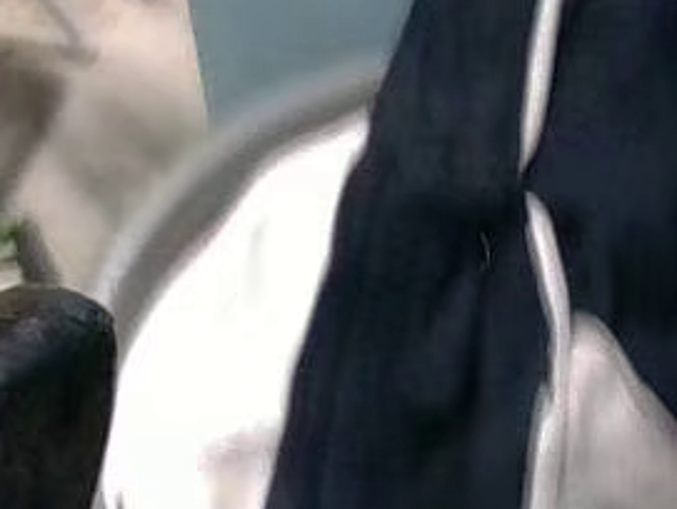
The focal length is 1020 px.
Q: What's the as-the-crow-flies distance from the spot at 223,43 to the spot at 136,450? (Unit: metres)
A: That's roughly 0.191 metres.
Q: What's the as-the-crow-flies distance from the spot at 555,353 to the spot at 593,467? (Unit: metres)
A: That's roughly 0.036 metres.
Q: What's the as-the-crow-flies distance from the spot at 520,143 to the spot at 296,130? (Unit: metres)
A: That's roughly 0.083 metres.
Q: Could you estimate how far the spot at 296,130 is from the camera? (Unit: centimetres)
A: I'd say 35.1 centimetres.
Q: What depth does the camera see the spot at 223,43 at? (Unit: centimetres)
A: Approximately 40.3 centimetres.
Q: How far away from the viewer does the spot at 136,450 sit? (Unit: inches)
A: It's 10.6 inches away.
